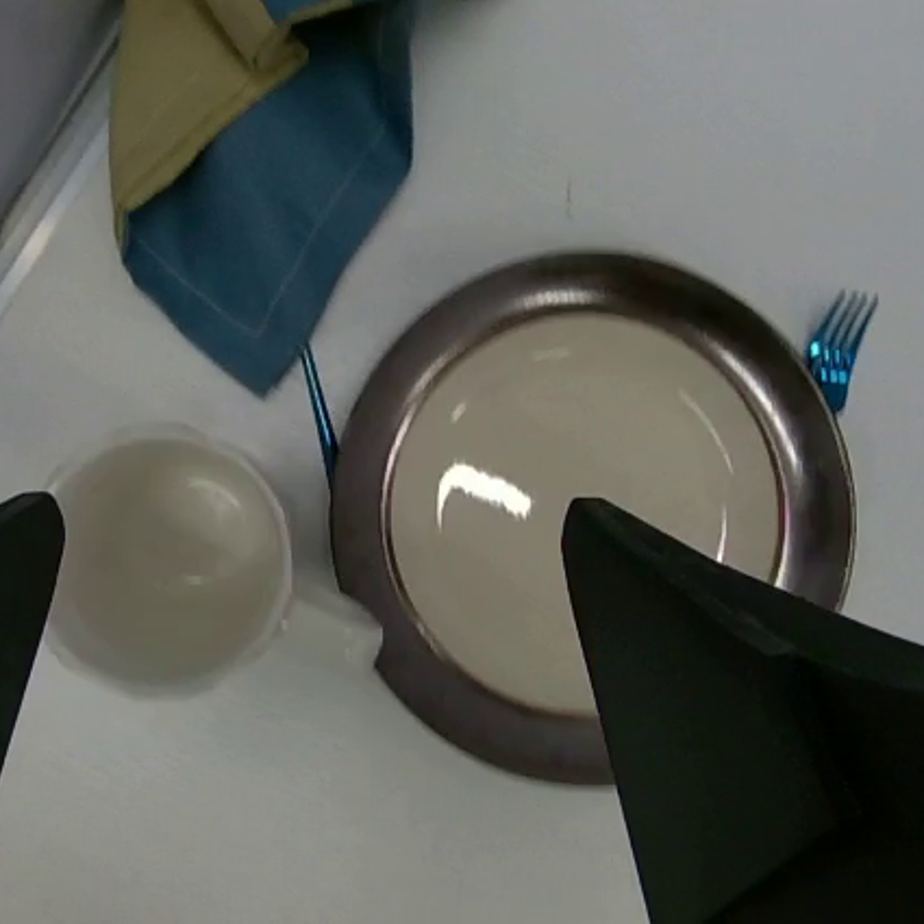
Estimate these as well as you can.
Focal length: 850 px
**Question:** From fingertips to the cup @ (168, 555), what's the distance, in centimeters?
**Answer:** Approx. 14.4 centimeters

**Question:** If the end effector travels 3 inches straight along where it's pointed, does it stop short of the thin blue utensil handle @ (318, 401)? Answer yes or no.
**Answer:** Yes

